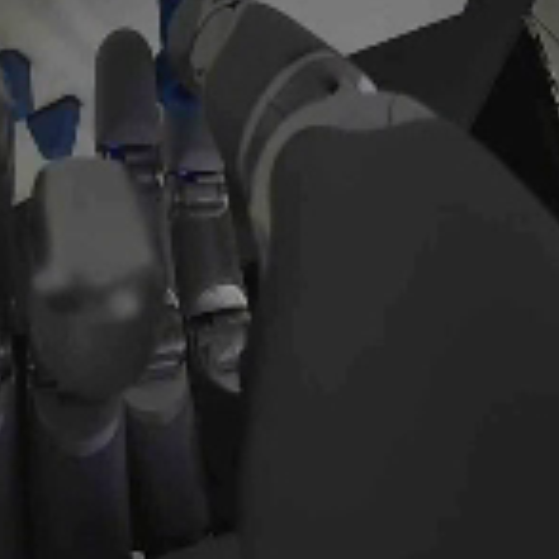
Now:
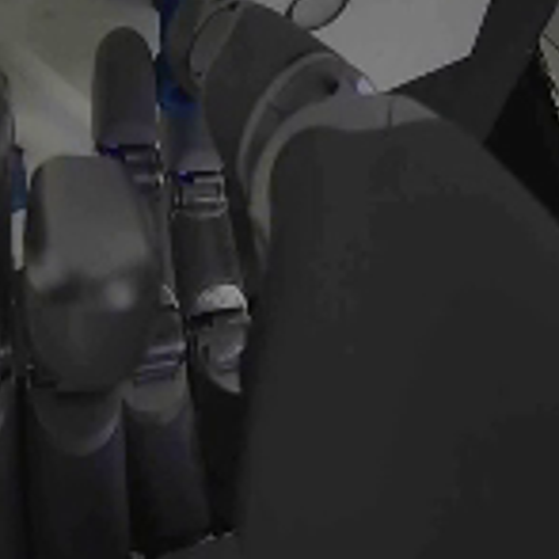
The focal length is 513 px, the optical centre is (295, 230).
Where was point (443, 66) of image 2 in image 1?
[437, 21]
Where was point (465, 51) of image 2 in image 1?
[458, 8]
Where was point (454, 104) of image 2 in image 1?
[448, 65]
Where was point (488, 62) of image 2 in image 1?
[482, 23]
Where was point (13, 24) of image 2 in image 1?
out of view
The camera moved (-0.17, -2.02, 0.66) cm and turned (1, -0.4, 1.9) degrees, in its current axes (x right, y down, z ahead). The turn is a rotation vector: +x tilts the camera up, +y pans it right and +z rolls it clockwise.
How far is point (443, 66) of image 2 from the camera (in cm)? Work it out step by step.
Match in image 1: (437, 21)
Lens distortion: too large to triangulate
Depth by eye ≈ 27.0 cm
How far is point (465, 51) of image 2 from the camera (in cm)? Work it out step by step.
Match in image 1: (458, 8)
Lens distortion: too large to triangulate
Depth by eye ≈ 25.9 cm
